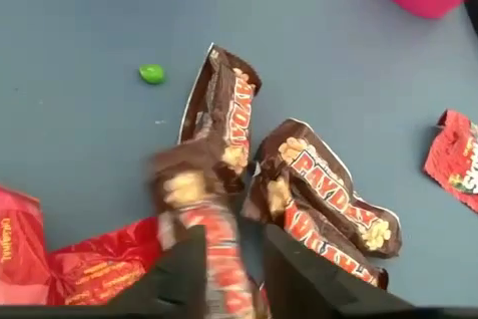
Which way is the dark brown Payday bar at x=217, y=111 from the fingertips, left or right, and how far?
left 0.4 centimeters
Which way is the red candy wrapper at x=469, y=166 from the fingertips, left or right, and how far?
right 19.2 centimeters
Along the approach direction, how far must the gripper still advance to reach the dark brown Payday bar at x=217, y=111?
~8.0 centimeters
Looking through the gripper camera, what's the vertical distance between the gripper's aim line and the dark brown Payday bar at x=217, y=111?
up 3.0 centimeters
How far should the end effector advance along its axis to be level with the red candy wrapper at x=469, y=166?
~14.1 centimeters
